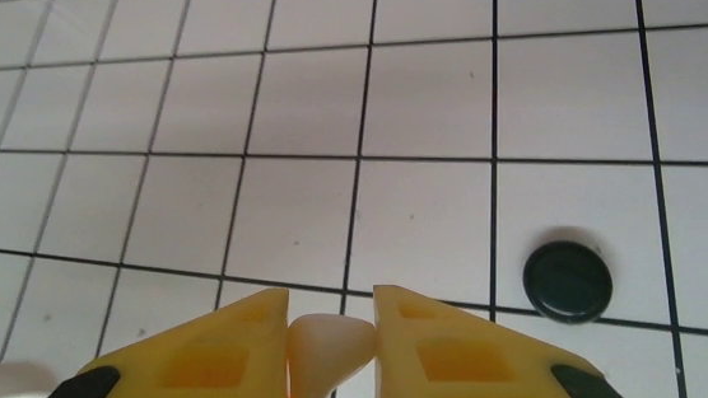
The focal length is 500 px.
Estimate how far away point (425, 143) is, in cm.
37.7
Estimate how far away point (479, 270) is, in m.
0.33
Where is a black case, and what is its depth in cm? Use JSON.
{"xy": [567, 280], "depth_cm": 29.8}
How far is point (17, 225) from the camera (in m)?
0.48
